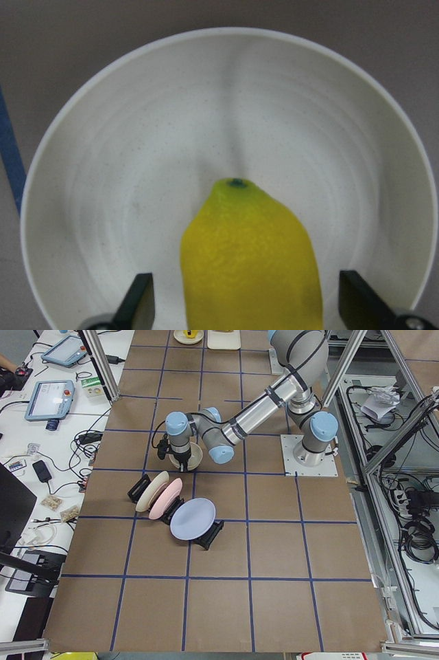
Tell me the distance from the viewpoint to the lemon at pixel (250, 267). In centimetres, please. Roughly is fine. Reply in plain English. Estimated at 12 cm.
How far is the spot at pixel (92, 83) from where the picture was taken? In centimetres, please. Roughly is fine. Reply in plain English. Its depth is about 13 cm.
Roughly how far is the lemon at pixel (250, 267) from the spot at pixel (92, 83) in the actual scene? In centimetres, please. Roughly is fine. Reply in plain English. I get 10 cm.
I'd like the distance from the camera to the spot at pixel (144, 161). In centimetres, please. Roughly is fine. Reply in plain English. The depth is 17 cm.
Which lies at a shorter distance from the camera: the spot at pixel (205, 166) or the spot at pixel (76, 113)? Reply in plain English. The closer one is the spot at pixel (76, 113).
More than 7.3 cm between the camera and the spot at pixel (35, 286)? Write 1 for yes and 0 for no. 1
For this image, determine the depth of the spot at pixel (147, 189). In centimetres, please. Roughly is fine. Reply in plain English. Around 17 cm.
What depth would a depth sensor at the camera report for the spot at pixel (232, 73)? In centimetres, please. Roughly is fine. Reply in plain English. About 15 cm from the camera.
